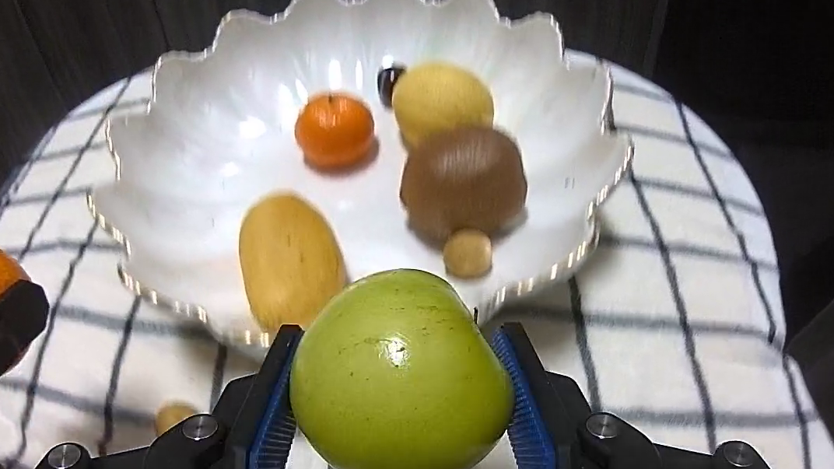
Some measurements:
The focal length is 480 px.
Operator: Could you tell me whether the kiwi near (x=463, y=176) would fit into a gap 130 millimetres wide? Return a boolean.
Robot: true
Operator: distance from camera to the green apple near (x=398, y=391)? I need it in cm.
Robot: 8.1
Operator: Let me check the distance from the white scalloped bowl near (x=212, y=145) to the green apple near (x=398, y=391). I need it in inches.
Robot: 10.4
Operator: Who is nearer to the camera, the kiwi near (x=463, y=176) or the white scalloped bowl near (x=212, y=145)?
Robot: kiwi
